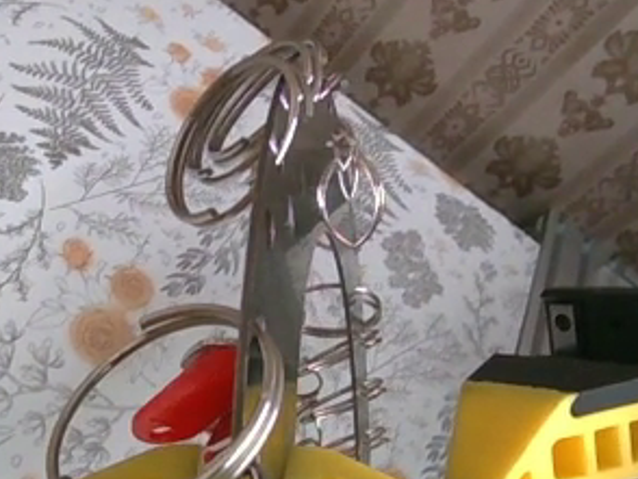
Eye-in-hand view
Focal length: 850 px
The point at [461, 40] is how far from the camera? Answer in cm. Approximately 73.4 centimetres.
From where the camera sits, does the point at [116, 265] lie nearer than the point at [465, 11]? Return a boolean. True
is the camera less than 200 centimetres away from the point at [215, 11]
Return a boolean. True
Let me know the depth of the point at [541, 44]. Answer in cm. Approximately 71.5 centimetres.
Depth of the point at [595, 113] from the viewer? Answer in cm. Approximately 73.8 centimetres.
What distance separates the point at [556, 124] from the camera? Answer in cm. Approximately 75.6 centimetres.
